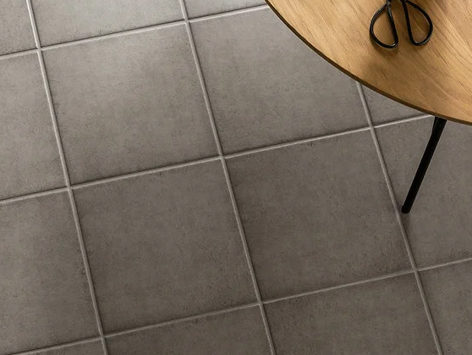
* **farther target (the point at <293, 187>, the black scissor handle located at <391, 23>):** the point at <293, 187>
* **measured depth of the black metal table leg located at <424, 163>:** 2.09 metres
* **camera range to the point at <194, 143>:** 2.25 metres
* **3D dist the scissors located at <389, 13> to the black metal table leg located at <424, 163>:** 0.44 metres
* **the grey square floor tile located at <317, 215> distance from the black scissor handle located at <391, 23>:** 0.58 metres
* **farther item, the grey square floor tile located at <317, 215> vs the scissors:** the grey square floor tile
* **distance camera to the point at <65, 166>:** 2.23 metres
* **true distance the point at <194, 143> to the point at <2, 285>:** 0.48 metres
